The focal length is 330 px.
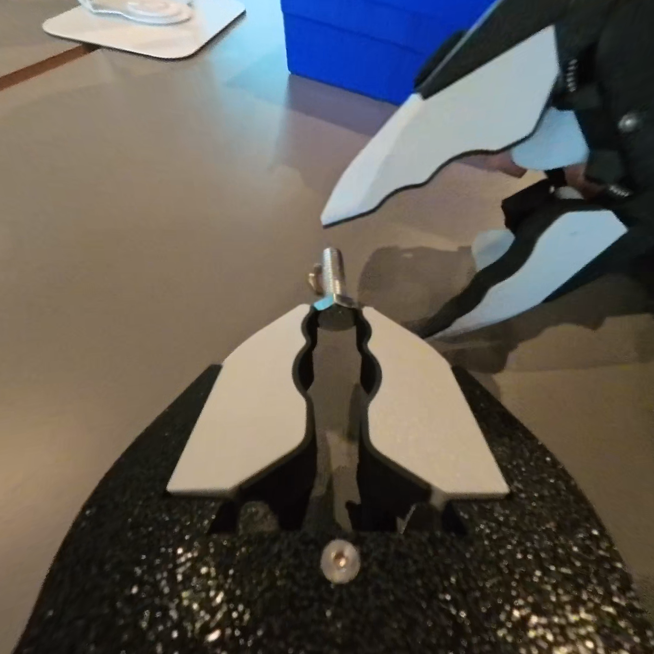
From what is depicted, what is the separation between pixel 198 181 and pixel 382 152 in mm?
191

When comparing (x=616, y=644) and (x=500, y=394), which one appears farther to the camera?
(x=500, y=394)

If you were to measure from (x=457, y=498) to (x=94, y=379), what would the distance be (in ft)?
0.579

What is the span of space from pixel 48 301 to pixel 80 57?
32.4cm

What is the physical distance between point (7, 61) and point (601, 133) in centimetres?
50.0

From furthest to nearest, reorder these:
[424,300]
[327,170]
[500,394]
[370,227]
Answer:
[327,170] > [370,227] > [424,300] > [500,394]

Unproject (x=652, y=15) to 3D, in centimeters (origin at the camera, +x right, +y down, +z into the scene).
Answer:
(9.5, -9.1, 9.4)

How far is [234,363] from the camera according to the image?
9.6 cm

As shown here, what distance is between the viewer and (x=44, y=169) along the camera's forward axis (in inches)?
9.91

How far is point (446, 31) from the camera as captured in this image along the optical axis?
0.964ft

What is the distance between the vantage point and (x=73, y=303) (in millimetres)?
191

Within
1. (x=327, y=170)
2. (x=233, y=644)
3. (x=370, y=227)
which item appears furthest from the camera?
(x=327, y=170)

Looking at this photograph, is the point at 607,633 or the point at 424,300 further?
the point at 424,300

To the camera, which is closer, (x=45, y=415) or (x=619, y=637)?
(x=619, y=637)

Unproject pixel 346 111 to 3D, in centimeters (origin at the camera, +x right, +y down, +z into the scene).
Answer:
(2.2, -22.6, 34.8)

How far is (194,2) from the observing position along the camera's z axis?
0.466 metres

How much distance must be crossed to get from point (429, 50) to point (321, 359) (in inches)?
12.63

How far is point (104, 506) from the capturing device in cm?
6.1

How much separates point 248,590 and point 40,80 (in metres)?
0.461

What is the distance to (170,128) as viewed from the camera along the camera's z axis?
0.981 ft

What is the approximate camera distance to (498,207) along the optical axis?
280mm

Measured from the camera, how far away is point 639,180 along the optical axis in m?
0.117

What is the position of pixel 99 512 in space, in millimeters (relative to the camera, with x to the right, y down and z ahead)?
(-41, 34, 60)
